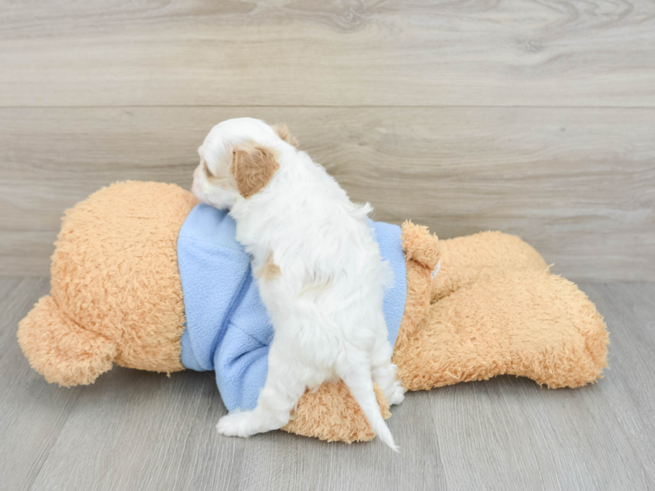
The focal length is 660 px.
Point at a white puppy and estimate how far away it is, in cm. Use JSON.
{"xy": [302, 271], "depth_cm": 51.9}
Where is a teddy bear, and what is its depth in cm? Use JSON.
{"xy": [429, 330], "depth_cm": 61.8}
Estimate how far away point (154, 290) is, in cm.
56.2
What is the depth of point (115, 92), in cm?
67.7
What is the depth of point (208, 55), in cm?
65.7
